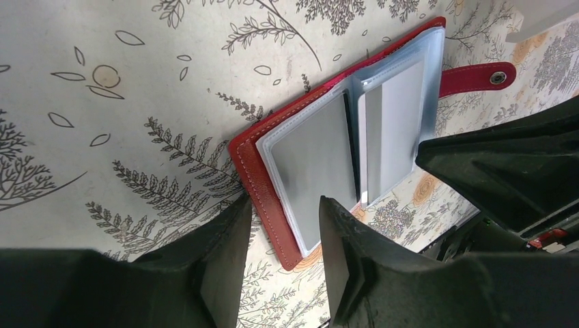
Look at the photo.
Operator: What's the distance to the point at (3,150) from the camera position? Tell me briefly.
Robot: 8.5cm or so.
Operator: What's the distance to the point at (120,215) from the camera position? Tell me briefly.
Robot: 11.4cm or so.
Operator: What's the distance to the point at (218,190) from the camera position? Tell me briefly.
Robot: 13.8cm or so.
